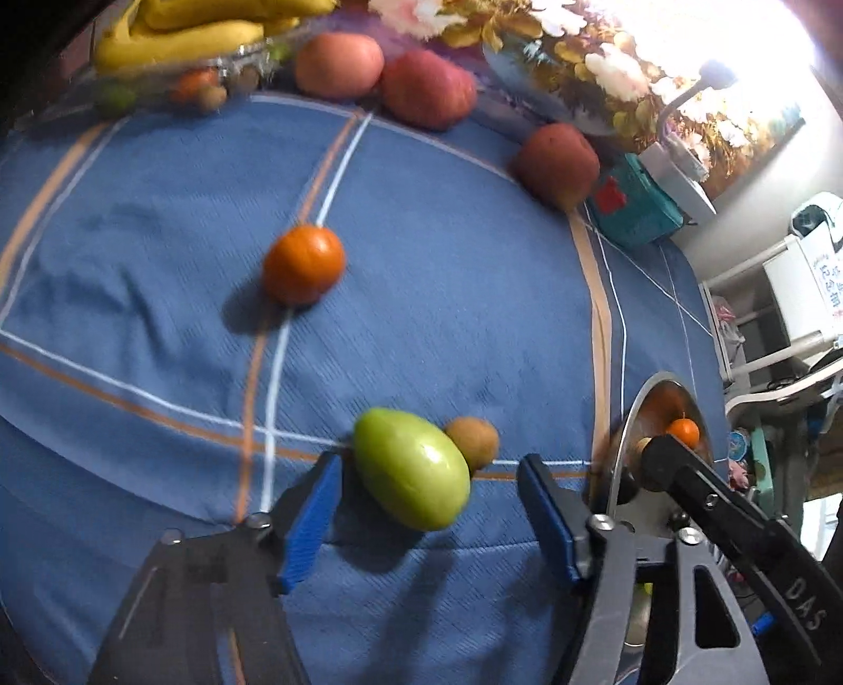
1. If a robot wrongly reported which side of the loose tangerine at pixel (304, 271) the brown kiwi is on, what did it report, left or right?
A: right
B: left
B
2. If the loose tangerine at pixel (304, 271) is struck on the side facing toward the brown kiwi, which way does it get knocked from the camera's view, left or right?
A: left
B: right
A
